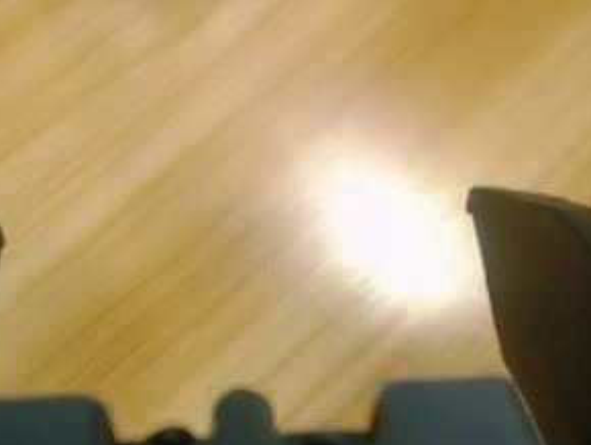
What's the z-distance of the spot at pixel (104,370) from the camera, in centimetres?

24cm

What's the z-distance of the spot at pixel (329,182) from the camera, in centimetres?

27cm

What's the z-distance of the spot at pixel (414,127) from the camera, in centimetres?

29cm

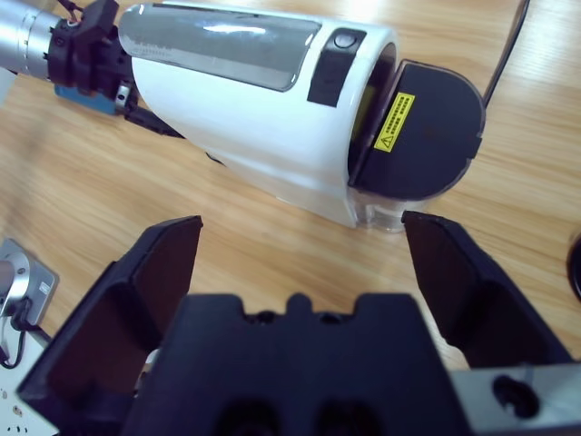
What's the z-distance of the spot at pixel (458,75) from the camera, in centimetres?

19cm

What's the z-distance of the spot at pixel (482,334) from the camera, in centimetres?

8cm

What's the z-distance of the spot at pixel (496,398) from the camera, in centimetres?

4cm

